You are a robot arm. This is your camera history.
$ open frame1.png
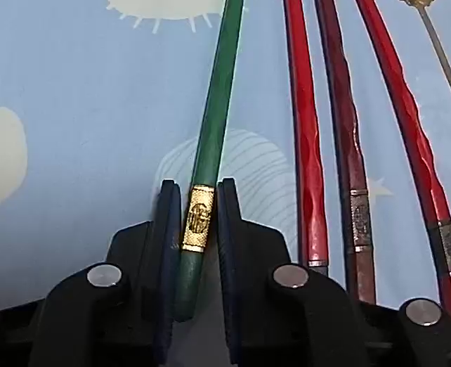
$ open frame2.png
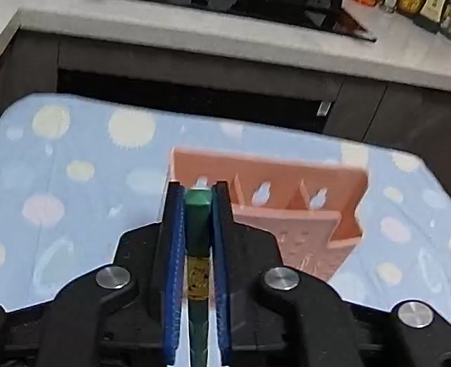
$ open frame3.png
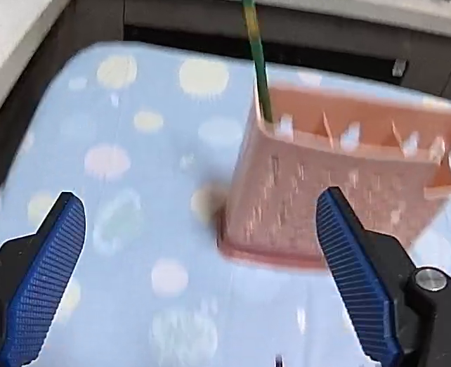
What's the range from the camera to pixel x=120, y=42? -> roughly 76.8 cm
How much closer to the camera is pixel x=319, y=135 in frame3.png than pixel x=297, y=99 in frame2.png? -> 56.6 cm
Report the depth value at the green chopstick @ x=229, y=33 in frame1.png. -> roughly 14.7 cm
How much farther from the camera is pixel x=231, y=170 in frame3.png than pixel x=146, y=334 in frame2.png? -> 36.6 cm
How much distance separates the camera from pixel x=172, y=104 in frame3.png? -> roughly 49.4 cm
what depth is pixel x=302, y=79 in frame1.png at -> roughly 14.4 cm
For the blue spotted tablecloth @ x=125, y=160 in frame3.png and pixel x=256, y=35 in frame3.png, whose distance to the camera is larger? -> the blue spotted tablecloth @ x=125, y=160 in frame3.png
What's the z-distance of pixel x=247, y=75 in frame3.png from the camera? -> roughly 53.2 cm
